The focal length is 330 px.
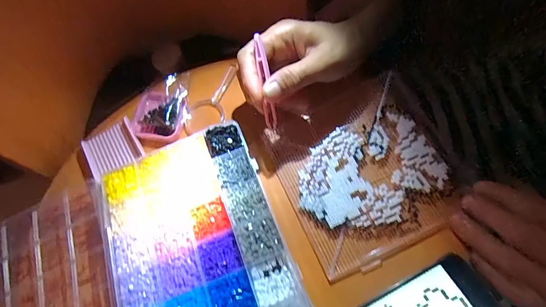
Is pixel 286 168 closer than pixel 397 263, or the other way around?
pixel 397 263

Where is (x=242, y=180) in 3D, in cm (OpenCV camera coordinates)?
(-2.6, 2.2, 27.8)

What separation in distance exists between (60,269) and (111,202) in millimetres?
68

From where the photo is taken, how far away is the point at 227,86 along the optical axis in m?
0.347

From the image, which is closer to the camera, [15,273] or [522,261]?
[522,261]

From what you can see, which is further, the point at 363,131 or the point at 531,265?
the point at 363,131

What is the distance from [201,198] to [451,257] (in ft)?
0.639

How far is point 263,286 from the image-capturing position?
0.240 meters

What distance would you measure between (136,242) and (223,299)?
8.5cm

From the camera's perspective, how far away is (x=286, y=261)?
245 mm

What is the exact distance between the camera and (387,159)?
283mm

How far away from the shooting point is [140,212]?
0.908ft

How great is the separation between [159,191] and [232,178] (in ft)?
0.208

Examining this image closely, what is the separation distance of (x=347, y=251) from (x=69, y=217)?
238 mm

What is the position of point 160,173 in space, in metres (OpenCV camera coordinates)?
(-0.098, 0.017, 0.289)

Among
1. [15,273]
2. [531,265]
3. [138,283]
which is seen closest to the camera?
[531,265]

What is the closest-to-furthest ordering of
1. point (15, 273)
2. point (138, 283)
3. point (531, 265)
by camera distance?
point (531, 265)
point (138, 283)
point (15, 273)

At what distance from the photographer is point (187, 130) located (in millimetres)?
331

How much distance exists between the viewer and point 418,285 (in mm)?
233

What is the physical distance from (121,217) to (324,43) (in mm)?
224

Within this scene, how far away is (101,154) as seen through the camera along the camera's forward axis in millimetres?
334

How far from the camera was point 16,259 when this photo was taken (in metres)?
0.284

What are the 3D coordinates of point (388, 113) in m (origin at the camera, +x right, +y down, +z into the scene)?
(0.103, -0.035, 0.298)
